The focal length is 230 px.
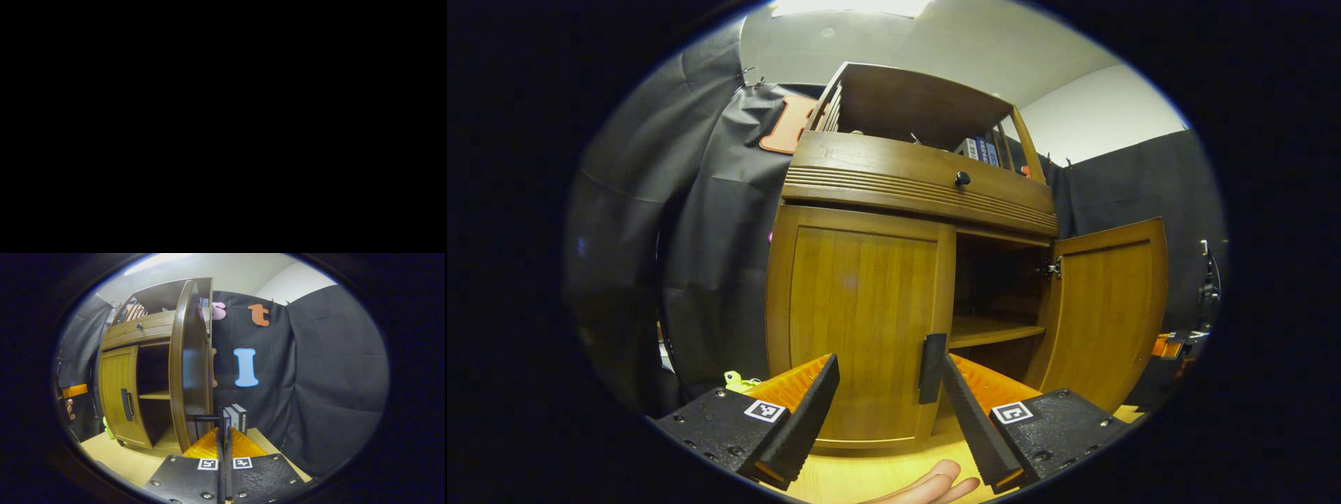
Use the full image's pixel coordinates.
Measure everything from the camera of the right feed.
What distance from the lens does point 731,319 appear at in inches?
19.41

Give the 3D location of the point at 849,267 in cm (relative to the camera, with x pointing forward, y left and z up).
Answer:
(28.9, 5.7, -1.8)

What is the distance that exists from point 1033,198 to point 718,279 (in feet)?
2.59

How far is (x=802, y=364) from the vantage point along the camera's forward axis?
252 mm

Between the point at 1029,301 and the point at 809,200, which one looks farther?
the point at 1029,301

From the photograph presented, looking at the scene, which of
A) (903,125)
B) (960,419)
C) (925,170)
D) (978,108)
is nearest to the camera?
(960,419)

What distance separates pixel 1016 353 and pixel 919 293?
36.3cm

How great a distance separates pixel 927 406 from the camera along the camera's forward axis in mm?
284

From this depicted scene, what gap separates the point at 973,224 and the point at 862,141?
0.791ft

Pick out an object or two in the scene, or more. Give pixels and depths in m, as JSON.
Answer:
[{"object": "wooden shoe cabinet", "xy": [915, 182], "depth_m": 0.323}, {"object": "shelf", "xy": [995, 328], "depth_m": 0.390}, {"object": "black handle", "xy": [932, 367], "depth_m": 0.267}]

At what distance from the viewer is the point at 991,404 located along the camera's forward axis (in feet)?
0.25

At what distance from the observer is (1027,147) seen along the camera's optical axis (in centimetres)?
49.0

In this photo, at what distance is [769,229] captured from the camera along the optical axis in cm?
58.4

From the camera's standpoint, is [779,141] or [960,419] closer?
[960,419]

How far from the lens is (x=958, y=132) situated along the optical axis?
718 millimetres

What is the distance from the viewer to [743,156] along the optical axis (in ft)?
1.72

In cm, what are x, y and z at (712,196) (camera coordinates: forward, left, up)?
(44.5, 49.4, 18.0)

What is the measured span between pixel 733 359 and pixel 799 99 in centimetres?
104.9
